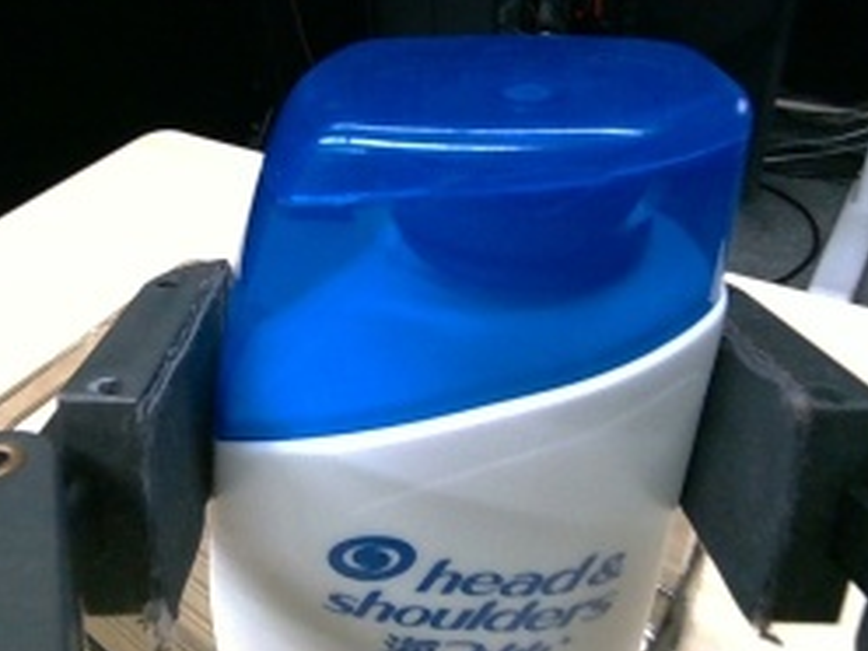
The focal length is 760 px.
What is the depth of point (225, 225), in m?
0.54
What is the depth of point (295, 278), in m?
0.07
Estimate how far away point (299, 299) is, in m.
0.07
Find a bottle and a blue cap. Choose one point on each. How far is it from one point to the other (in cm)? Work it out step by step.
Bottle: at (477, 306), depth ≈ 7.0 cm
Blue cap: at (502, 180), depth ≈ 6.7 cm
Difference across the image ≈ 1.1 cm
Depth difference = 7.0 - 6.7 = 0.3 cm
Distance = sqrt(difference across the image^2 + depth difference^2) = sqrt(1.1^2 + 0.3^2) = 1.1 cm
